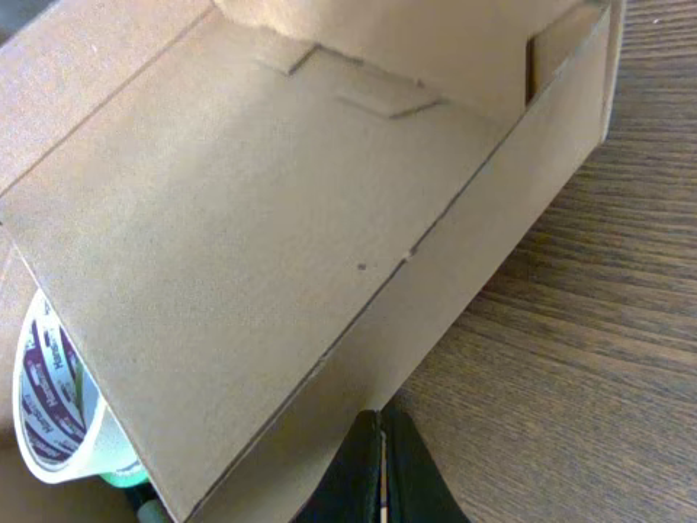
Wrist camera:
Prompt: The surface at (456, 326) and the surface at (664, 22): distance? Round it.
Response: Roughly 13 centimeters.

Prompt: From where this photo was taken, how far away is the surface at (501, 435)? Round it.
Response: Estimated at 16 centimeters.

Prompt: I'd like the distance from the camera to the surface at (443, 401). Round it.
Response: Roughly 18 centimeters from the viewpoint.

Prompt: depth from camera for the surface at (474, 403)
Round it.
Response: 17 centimeters from the camera.

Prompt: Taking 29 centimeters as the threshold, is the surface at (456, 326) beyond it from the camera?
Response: nope

